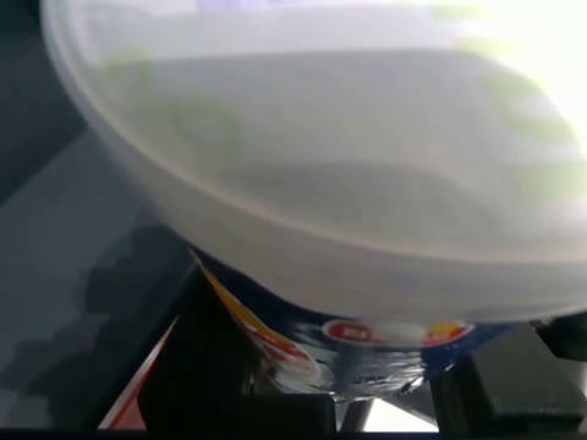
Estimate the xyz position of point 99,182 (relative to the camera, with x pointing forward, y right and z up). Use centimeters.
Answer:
(24.9, -11.9, 2.3)

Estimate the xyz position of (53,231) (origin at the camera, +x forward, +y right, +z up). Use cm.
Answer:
(22.9, -13.6, -0.7)

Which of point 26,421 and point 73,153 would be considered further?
point 73,153

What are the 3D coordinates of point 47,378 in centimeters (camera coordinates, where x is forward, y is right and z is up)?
(19.6, -12.0, -7.7)

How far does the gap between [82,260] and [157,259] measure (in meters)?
0.039

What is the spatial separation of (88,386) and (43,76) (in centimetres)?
20.9

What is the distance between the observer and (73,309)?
0.213 m

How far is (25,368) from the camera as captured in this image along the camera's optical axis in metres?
0.196

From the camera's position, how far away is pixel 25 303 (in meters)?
0.209

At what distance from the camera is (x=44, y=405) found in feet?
0.625

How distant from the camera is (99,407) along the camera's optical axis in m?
0.196

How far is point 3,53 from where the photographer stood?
0.280 meters

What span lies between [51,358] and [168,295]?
6.2 centimetres

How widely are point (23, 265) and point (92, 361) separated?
65 mm

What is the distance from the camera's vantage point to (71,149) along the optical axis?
25.6 cm

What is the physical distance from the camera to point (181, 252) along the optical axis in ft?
0.786

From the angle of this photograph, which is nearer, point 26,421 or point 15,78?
point 26,421

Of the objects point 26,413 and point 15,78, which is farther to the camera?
point 15,78

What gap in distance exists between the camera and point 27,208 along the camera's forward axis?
9.16 inches

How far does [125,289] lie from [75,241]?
4.0 cm

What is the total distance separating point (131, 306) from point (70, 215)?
66mm
